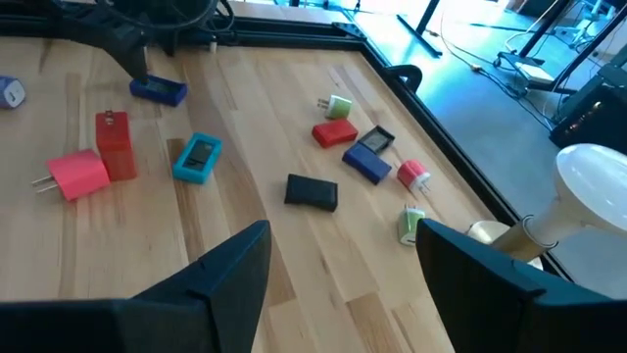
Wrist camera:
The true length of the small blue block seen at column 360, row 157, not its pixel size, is 6 cm.
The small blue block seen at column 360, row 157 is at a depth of 44 cm.
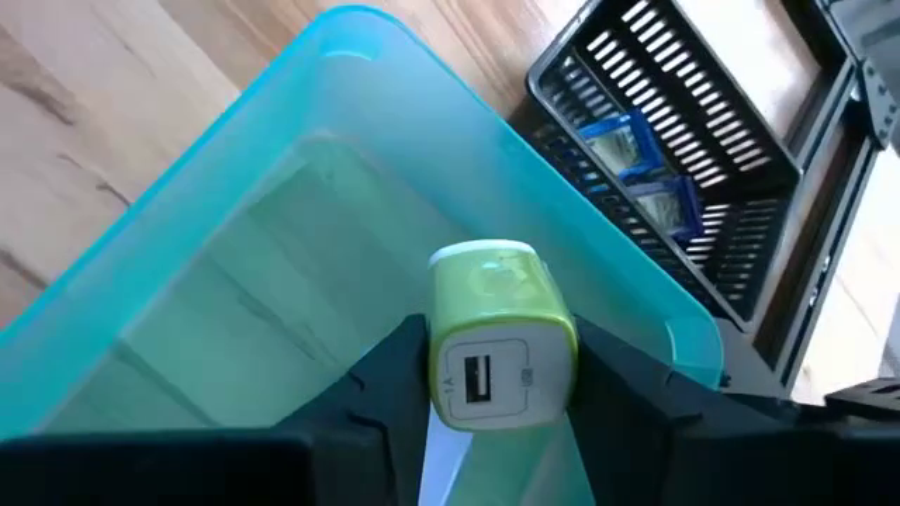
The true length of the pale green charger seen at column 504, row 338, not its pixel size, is 4 cm.
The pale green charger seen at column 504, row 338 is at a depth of 8 cm.
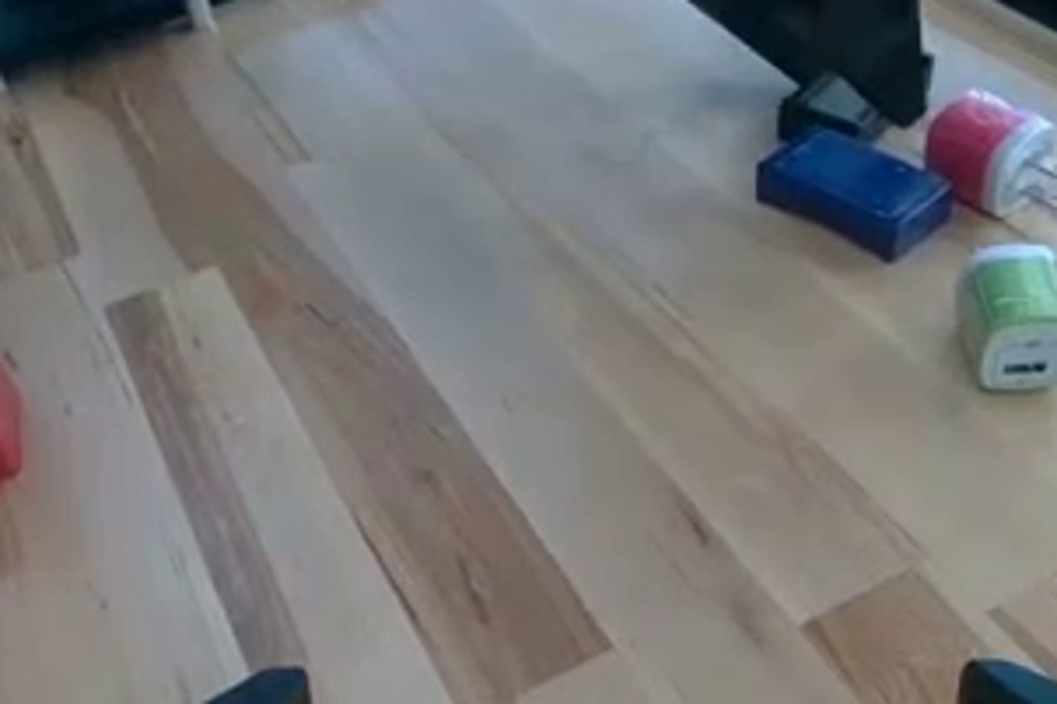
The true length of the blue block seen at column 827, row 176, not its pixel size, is 6 cm.
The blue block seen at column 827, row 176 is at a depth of 40 cm.
